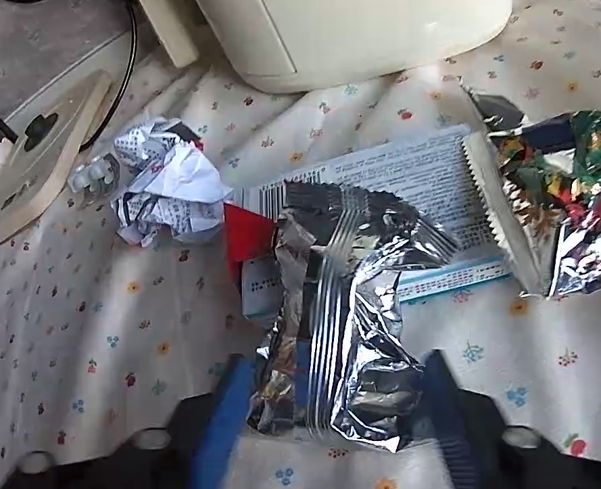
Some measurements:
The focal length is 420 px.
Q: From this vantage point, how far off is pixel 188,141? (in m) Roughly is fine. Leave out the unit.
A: 0.21
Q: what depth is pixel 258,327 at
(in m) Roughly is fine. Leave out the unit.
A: 0.18
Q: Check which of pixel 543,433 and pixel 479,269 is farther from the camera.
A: pixel 479,269
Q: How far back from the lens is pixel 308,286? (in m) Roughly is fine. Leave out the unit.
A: 0.12
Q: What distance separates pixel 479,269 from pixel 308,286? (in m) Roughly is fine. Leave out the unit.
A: 0.06
